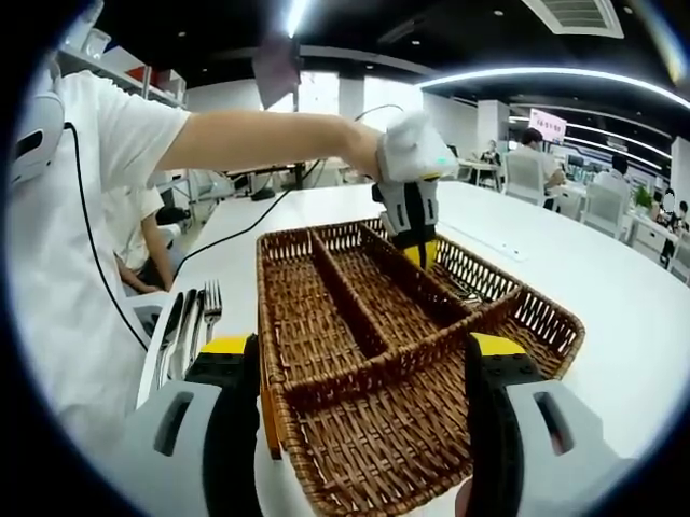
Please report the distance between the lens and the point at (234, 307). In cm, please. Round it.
25 centimetres

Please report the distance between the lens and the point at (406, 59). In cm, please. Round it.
310 centimetres

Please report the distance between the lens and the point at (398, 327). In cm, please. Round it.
22 centimetres

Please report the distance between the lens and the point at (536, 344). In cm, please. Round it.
17 centimetres

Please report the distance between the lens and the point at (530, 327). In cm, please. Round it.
19 centimetres

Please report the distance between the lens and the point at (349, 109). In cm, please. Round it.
378 centimetres

